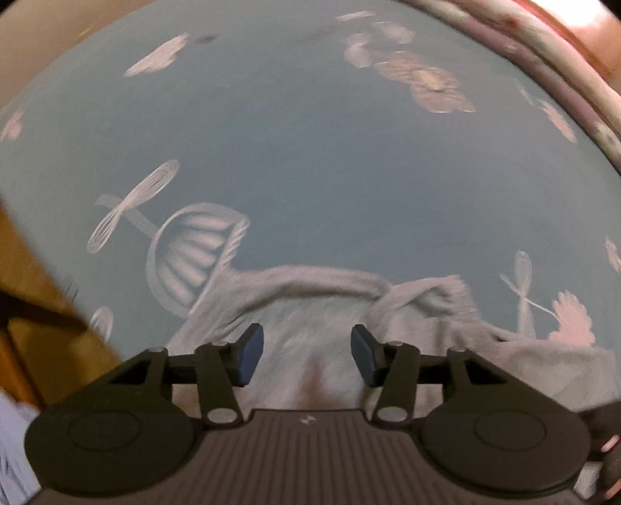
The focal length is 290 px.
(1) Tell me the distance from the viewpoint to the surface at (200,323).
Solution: 20.1 centimeters
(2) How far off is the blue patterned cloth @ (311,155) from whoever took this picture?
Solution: 29.2 centimeters
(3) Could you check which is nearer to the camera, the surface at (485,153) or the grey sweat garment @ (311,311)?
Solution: The grey sweat garment @ (311,311)
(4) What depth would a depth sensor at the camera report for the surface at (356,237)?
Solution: 26.6 centimeters
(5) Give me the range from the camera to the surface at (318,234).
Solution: 26.2 centimeters
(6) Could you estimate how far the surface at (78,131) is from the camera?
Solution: 27.2 centimeters
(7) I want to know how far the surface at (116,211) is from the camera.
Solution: 24.4 centimeters
